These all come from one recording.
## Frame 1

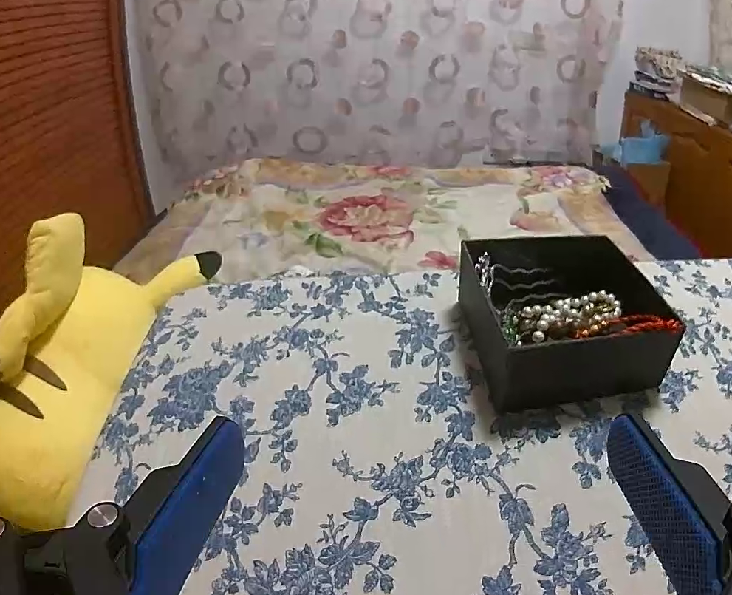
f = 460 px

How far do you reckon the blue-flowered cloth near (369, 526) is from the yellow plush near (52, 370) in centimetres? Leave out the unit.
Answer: 45.8
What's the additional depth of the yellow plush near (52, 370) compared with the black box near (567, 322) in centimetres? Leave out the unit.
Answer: 17.2
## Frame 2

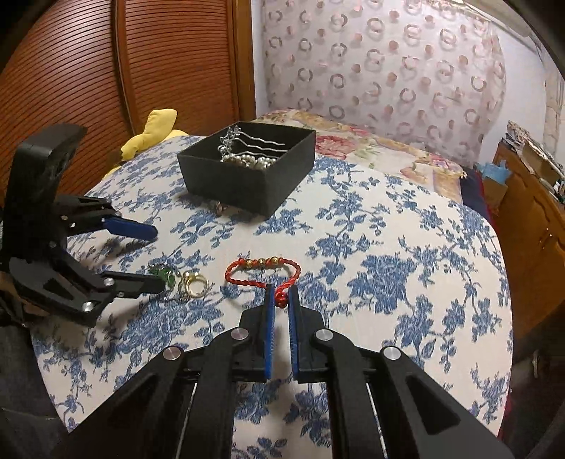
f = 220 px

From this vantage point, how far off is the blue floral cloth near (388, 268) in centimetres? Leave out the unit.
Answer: 17.5
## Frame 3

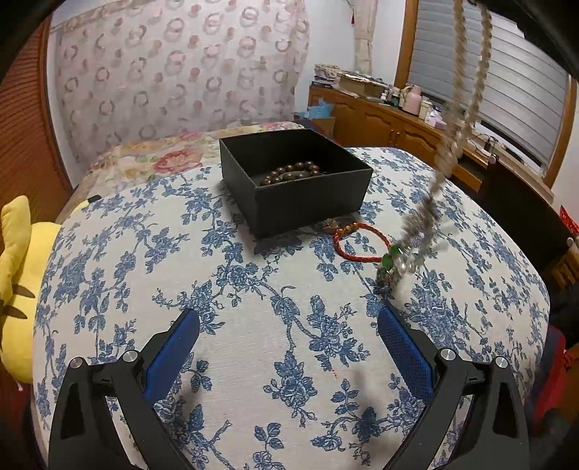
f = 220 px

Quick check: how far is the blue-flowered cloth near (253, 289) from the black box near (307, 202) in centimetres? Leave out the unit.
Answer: 8.9
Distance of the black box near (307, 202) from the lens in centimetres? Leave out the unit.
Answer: 19.6
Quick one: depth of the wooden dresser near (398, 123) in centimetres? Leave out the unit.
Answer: 120.7
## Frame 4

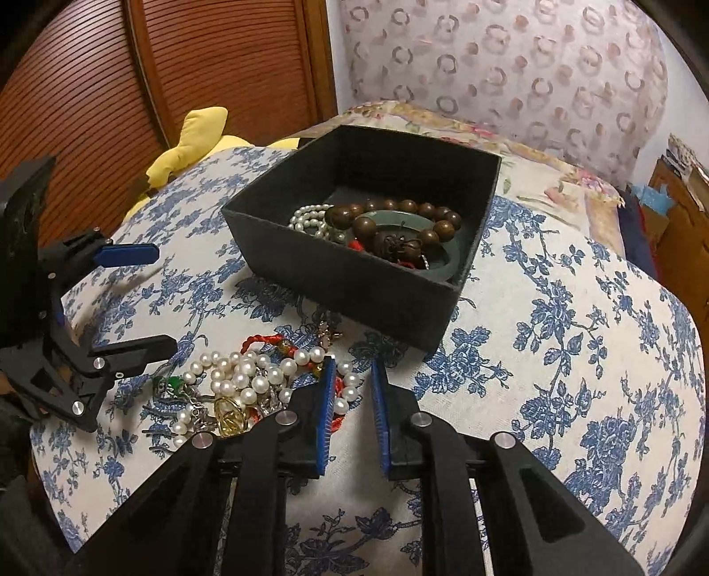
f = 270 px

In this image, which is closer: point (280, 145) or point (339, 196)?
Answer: point (339, 196)
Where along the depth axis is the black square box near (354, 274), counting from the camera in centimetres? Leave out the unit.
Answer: 11.2
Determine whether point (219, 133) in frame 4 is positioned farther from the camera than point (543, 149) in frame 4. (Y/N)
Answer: N
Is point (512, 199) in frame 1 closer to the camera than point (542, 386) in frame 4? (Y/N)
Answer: N
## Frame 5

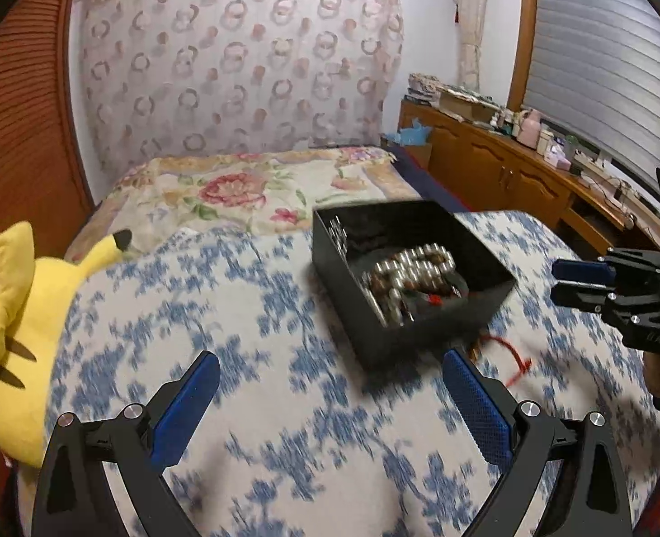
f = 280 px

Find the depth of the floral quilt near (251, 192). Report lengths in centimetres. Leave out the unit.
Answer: 95.2
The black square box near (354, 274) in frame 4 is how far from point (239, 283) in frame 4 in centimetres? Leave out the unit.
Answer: 10.0
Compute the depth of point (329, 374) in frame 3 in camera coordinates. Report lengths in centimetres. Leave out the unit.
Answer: 12.7
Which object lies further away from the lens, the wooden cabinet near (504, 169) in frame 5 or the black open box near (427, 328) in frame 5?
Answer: wooden cabinet
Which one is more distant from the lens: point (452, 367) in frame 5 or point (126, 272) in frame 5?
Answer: point (126, 272) in frame 5
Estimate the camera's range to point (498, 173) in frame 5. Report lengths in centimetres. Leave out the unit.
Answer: 127.2
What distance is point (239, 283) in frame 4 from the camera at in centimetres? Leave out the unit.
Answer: 17.5
